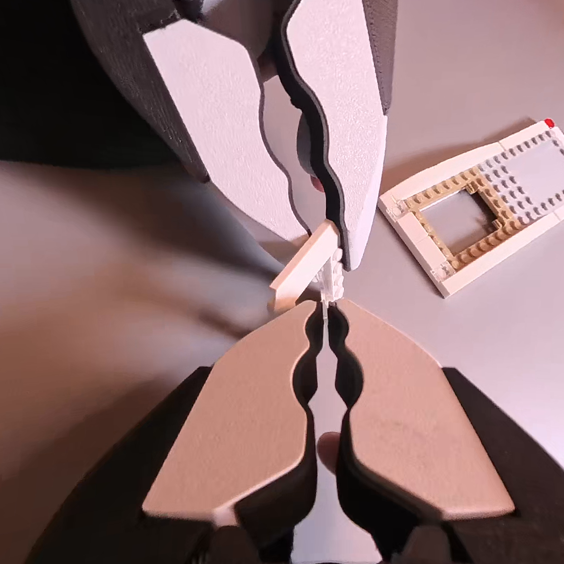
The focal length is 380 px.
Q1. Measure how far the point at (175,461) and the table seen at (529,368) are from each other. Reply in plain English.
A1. Straight-line distance, the point at (175,461) to the table seen at (529,368): 18.7 cm.

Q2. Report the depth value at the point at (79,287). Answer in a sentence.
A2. From the look of it, the point at (79,287) is 16.4 cm from the camera.

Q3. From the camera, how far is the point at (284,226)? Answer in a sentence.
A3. The point at (284,226) appears at a camera distance of 14.1 cm.

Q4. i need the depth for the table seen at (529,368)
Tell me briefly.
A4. The table seen at (529,368) sits 18.2 cm from the camera.

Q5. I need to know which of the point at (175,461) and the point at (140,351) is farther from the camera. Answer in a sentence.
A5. Between the point at (140,351) and the point at (175,461), the one that lies farther from the camera is the point at (140,351).

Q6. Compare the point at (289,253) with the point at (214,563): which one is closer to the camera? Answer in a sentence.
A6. Between the point at (289,253) and the point at (214,563), the one more in the foreground is the point at (214,563).

